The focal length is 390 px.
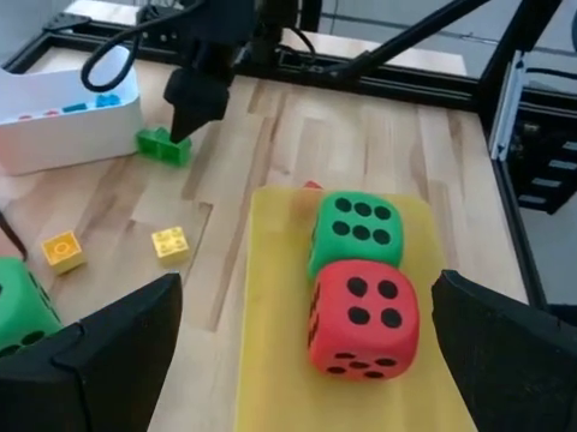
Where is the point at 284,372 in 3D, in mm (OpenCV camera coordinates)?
(-4, 143, 354)

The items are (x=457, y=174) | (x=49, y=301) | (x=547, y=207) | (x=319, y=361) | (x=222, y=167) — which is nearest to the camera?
(x=319, y=361)

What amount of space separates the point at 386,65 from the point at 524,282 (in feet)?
1.365

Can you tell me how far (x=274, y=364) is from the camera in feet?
1.173

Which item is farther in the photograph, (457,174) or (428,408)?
(457,174)

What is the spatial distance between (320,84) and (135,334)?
620 mm

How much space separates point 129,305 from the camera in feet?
0.268

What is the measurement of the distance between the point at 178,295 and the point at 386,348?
23.3 cm

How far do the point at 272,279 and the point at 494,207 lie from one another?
1.025ft

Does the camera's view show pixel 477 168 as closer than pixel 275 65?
Yes

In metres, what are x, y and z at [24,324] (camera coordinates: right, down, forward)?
(-0.202, 0.083, 0.284)

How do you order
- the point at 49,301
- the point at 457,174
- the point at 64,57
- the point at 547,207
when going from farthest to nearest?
the point at 547,207 > the point at 64,57 > the point at 457,174 > the point at 49,301

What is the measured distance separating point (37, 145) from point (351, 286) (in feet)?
1.278

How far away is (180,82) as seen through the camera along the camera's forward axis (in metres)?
0.377

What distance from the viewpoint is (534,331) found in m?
0.071

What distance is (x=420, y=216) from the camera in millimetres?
405

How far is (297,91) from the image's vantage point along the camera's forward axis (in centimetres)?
63.3

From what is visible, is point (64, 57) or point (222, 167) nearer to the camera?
point (222, 167)

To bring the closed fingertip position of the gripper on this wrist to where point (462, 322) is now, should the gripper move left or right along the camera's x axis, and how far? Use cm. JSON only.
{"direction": "right", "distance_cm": 3.5}

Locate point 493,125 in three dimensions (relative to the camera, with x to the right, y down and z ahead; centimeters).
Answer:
(30.6, -13.6, 59.8)

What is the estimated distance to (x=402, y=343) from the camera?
29.8cm

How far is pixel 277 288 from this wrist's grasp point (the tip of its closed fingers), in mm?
302

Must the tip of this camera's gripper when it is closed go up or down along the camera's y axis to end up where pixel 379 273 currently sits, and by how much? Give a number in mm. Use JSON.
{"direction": "down", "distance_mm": 28}

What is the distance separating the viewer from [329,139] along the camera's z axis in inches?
22.32

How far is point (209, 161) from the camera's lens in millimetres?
513

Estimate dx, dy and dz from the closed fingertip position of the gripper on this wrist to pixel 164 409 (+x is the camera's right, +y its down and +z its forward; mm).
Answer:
(-110, 145, 212)

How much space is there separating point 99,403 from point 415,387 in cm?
35.3
